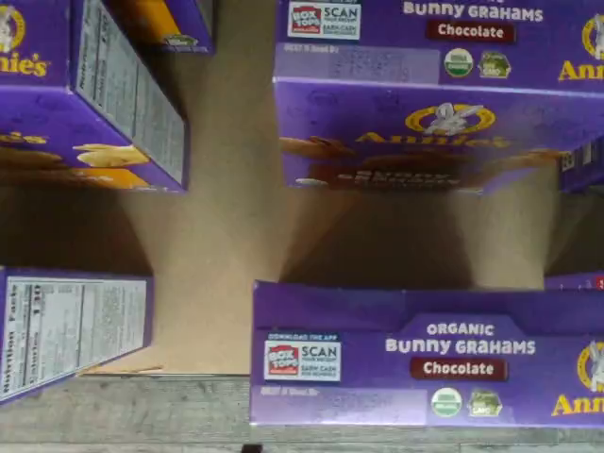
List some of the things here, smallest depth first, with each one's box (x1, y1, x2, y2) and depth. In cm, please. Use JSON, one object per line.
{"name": "purple cracker box", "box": [250, 282, 604, 428], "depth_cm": 18.4}
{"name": "purple cracker box", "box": [274, 0, 604, 192], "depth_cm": 20.1}
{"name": "purple cracker box", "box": [0, 0, 188, 192], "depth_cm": 21.1}
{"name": "purple cracker box", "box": [0, 267, 154, 405], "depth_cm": 23.1}
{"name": "purple cracker box", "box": [545, 271, 604, 291], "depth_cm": 34.3}
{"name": "purple cracker box", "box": [109, 0, 215, 54], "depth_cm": 35.5}

